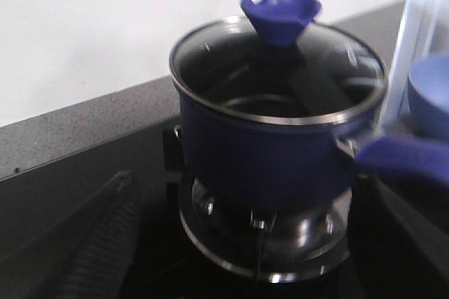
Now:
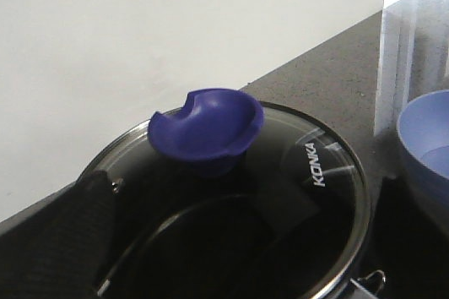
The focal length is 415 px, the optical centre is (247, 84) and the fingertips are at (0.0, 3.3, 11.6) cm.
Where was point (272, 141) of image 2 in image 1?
[319, 41]
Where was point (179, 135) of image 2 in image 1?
[262, 9]
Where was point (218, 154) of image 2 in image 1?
[290, 18]
